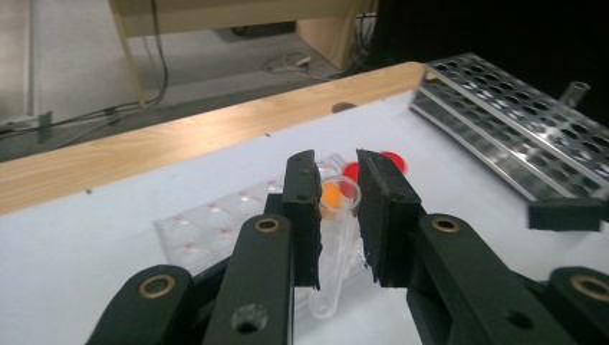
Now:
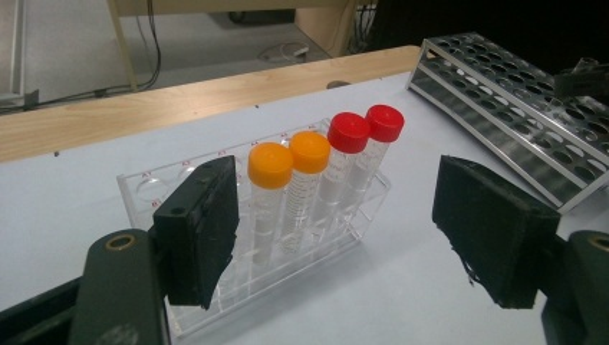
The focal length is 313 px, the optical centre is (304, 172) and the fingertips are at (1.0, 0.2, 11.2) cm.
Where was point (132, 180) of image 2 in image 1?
[166, 222]
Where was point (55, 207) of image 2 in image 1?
[92, 243]
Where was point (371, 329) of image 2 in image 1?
out of view
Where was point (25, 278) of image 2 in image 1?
[71, 310]
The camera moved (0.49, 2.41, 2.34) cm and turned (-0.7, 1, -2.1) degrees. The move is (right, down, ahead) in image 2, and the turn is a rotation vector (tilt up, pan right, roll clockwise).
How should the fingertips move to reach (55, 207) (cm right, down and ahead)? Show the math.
In image 1: (92, 243)
Lens distortion: small
Corrected for the turn = (92, 243) rotated by (0.7, -1, 2.1) degrees = (82, 232)
Disparity in x = 82 - 55 = 27 px
Pixels from centre = 82 - 304 = -222 px
Depth = (focal length * move right - pixels from centre * move ahead) / disparity = (313 * 0.49 - (-222) * 2.34) / 27 = (153.37 - (-519.48)) / 27 = 672.85 / 27 = 24.9 cm
Right of the camera ~ -20.0 cm
Down from the camera ~ 2.8 cm
From the fingertips = (right, down, depth) - fingertips = (-20.0, 2.8, 24.9) - (1.0, 0.2, 11.2) = (-21.0, 2.6, 13.7) cm
Between the fingers? no
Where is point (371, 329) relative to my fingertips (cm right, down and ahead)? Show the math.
In image 1: out of view, so can't triangulate
Depth by eye ~ 21.5 cm
Right of the camera = (x - centre x) * depth / focal length = (371 - 304) * 21.5 / 313 = 4.6 cm
Down from the camera = (y - centre y) * depth / focal length = (329 - 172) * 21.5 / 313 = 10.8 cm
From the fingertips = (right, down, depth) - fingertips = (4.6, 10.8, 21.5) - (1.0, 0.2, 11.2) = (3.6, 10.6, 10.3) cm
Between the fingers? no
